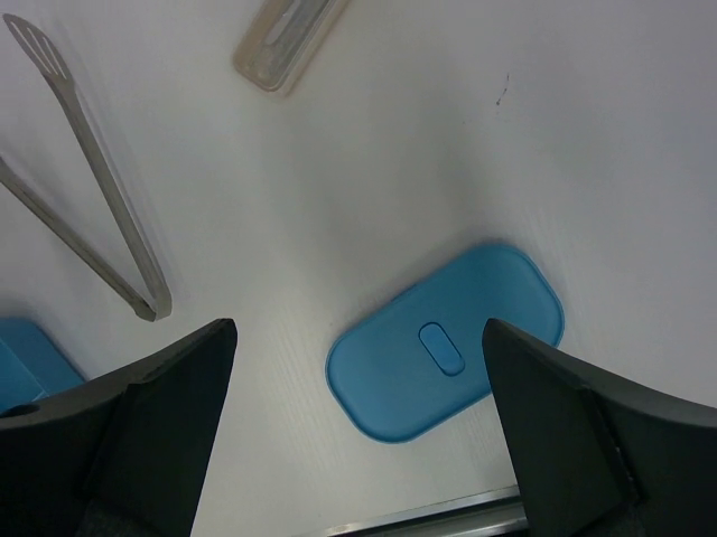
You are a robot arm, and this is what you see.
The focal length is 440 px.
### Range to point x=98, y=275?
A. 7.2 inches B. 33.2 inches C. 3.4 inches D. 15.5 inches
D

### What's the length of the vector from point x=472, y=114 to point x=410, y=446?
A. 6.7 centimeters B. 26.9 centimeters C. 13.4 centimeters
B

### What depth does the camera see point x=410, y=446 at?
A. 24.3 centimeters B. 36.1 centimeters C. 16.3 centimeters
B

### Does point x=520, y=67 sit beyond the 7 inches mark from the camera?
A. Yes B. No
A

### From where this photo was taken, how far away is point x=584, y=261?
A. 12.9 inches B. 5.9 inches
A

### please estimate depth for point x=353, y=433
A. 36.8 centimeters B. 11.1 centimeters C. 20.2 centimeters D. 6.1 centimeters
A

